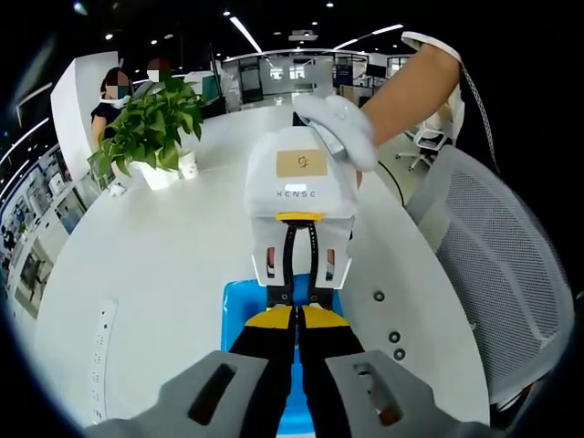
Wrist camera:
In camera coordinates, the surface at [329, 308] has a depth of 6.1 inches.
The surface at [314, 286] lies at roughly 6.1 inches from the camera.
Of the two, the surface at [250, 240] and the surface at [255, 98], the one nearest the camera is the surface at [250, 240].
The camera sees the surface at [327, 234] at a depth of 6.1 inches.
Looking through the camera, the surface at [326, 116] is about 3.6 inches away.
